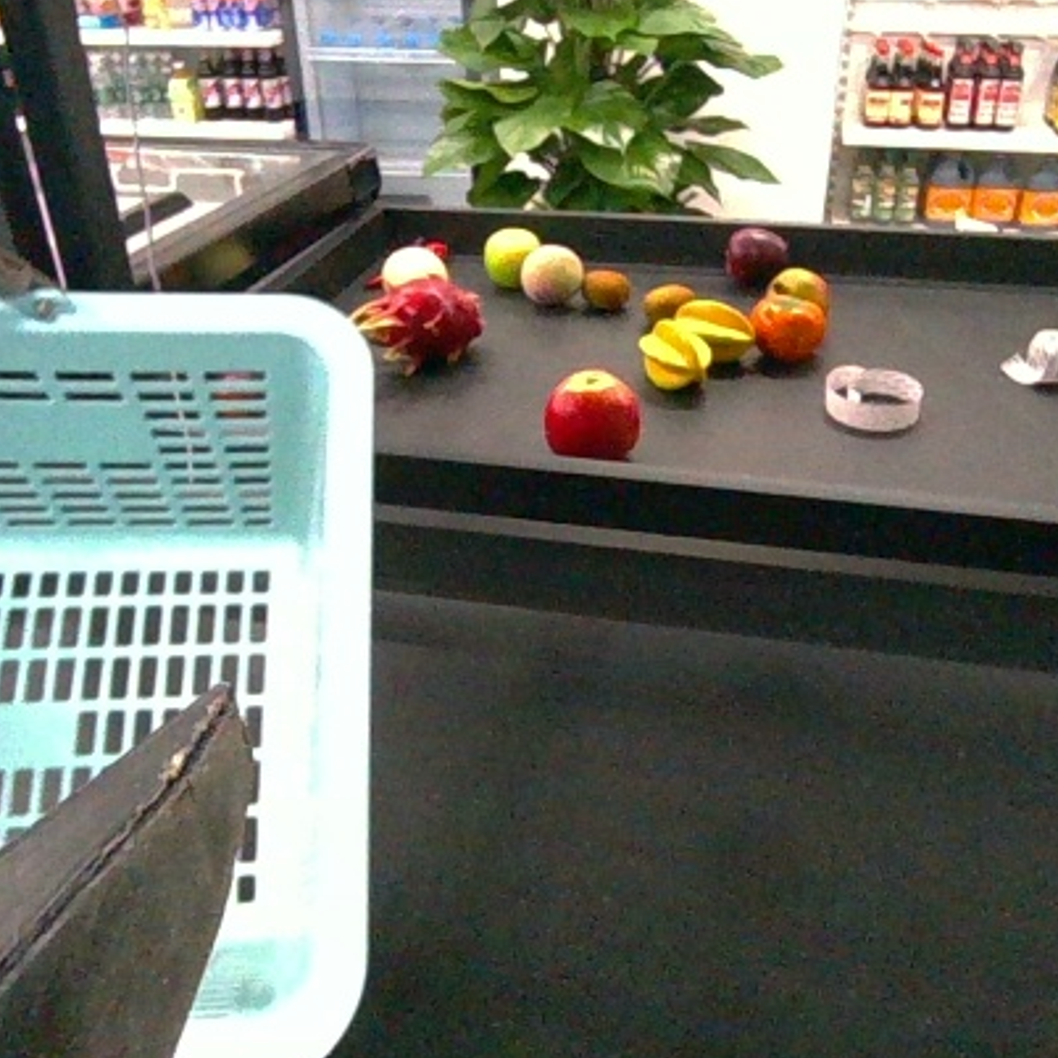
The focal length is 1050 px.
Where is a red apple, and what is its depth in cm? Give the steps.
Position in the image: (593, 414)
Edge pixels: (543, 414), (640, 414)
Size in the image = 640 - 543 = 97 px
Physical size: about 9.6 cm
Depth = focal length * physical size / size in the image = 1050 * 9.6 / 97 = 103.9 cm
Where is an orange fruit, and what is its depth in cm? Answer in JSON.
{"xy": [793, 325], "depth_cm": 120.2}
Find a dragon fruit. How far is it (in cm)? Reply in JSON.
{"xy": [411, 319], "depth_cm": 118.9}
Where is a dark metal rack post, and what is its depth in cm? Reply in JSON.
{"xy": [22, 46], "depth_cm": 74.4}
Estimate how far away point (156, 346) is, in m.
0.422
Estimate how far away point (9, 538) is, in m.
0.522
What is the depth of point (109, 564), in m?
0.526
